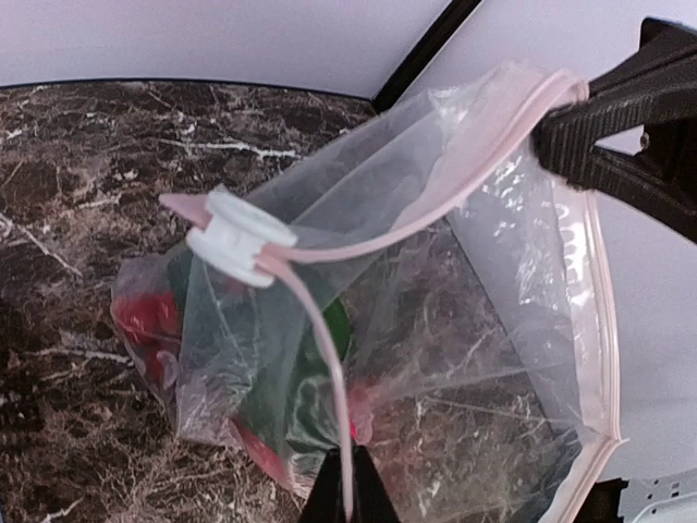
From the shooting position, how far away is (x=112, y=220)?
0.313 m

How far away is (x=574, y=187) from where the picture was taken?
9.6 centimetres

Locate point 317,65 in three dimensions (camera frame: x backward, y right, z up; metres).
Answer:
(-0.576, -0.037, 0.335)

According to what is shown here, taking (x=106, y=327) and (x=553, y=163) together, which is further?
(x=106, y=327)

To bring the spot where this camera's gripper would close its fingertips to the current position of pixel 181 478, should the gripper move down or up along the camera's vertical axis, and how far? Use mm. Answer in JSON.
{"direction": "down", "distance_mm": 113}

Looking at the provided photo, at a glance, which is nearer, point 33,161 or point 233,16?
point 33,161

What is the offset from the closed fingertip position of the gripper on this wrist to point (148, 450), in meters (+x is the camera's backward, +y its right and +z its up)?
(-0.146, -0.149, -0.091)

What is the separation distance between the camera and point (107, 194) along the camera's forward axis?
12.67 inches

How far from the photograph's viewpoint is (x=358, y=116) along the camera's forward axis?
62.3 cm

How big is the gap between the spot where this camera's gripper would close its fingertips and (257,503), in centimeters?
22.9

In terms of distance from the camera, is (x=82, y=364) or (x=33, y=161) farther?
(x=33, y=161)

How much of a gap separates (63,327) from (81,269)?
0.182 ft

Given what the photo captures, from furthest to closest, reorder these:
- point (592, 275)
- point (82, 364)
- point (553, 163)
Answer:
1. point (82, 364)
2. point (592, 275)
3. point (553, 163)

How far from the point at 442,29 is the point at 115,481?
774 mm

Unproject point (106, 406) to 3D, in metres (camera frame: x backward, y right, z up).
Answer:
(-0.237, -0.181, -0.112)

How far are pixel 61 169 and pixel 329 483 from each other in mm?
394

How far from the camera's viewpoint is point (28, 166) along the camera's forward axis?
284mm

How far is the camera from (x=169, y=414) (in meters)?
0.259

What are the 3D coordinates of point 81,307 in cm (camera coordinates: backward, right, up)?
(-26.2, -21.7, -3.8)

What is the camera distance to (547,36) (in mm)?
454

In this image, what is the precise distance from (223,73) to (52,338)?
1.467 feet

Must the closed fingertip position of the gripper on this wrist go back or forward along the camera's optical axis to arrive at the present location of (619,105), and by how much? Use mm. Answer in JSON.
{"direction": "back", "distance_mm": 19}

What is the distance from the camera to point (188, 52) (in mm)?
444

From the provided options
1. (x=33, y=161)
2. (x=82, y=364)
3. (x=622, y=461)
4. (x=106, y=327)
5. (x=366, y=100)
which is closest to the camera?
(x=82, y=364)

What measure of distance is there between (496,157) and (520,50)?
1.941 ft

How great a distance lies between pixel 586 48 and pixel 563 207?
527mm

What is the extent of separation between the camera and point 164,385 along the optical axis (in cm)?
26.0
